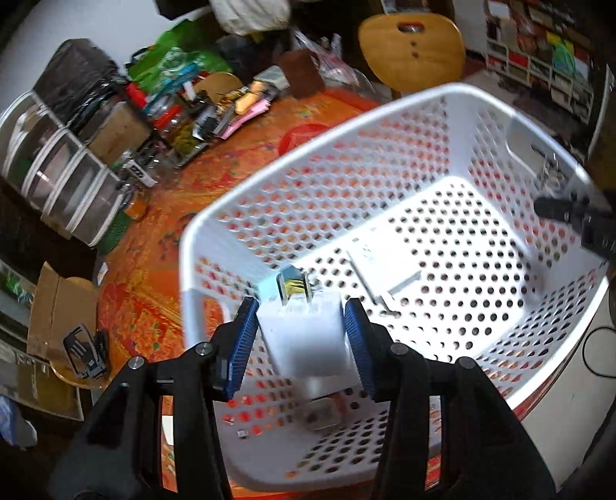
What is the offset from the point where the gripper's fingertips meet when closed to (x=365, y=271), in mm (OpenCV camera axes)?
(58, -8, 74)

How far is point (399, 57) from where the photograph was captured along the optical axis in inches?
25.15

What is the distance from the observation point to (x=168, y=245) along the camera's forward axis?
16.67 inches

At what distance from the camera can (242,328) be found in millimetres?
93

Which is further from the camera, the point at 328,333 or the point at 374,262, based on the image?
the point at 374,262

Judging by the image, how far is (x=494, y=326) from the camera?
0.497 feet

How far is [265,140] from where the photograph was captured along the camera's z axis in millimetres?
462

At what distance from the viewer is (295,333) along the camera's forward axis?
10.8 centimetres

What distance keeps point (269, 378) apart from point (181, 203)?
442mm

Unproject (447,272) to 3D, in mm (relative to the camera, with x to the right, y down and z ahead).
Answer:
(142, 30, 197)

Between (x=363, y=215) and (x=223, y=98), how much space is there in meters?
0.651

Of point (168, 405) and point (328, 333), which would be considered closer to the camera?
point (328, 333)

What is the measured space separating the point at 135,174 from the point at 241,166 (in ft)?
1.210

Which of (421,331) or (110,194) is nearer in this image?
(421,331)

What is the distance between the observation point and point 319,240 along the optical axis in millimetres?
262

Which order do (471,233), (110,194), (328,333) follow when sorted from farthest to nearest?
(110,194)
(471,233)
(328,333)

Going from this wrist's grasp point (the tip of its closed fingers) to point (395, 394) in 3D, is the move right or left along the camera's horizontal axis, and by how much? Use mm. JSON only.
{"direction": "right", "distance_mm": 29}

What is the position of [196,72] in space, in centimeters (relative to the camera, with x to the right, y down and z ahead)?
(-46.2, -74.3, 76.7)

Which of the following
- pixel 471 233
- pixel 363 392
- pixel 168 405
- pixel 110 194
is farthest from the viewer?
pixel 110 194

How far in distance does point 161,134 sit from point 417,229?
62.9 cm

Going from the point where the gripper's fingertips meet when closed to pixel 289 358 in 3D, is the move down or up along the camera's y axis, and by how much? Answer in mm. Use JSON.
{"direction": "down", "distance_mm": 24}

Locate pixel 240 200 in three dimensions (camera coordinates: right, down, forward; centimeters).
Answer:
(-5.2, -3.5, 19.6)

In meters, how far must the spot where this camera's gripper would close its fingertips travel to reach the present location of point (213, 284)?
0.090

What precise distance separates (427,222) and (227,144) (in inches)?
18.99

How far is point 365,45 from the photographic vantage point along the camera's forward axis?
64.8 cm

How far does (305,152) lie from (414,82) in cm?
86.6

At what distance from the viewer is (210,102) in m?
0.566
